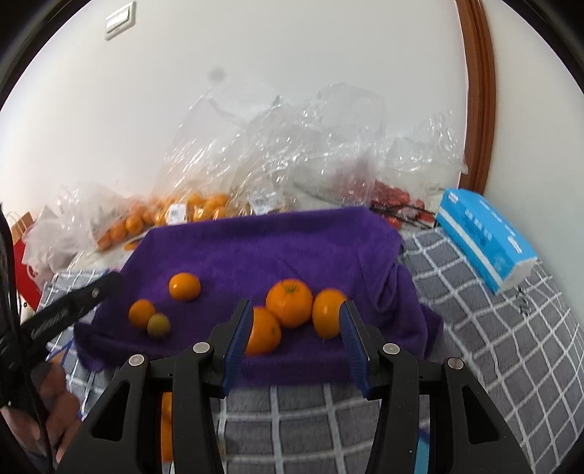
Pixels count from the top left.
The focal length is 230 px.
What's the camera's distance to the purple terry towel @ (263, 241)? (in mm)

301mm.

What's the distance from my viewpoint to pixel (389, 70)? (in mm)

310mm.

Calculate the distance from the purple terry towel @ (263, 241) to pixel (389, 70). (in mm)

412mm.

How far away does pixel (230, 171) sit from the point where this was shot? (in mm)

351mm.

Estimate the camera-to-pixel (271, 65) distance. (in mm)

307mm.

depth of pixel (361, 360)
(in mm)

72mm.

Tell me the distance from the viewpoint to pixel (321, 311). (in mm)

179mm.

